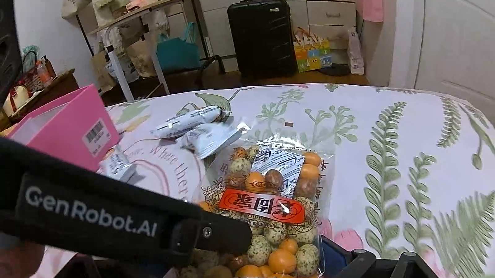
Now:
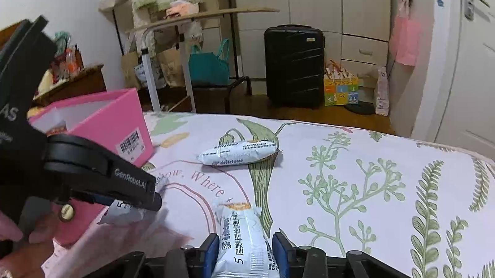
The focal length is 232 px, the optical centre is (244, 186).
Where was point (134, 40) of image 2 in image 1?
[101, 39]
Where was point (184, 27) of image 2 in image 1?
[148, 18]
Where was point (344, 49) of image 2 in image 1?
[311, 14]
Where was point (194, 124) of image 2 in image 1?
[155, 106]
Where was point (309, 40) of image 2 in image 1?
[273, 11]
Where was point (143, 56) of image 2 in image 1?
[109, 53]
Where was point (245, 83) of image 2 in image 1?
[217, 62]
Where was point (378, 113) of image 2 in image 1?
[353, 73]
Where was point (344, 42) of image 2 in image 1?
[309, 8]
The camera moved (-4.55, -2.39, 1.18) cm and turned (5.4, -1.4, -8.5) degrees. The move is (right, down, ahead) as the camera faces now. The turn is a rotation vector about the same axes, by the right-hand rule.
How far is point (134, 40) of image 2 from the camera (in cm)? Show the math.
Same point in image 1: (101, 39)
Lens distortion: too large to triangulate
Depth by eye ≈ 137.3 cm
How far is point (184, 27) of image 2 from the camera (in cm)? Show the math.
Same point in image 1: (148, 18)
Lens distortion: too large to triangulate
Depth by eye ≈ 132.2 cm
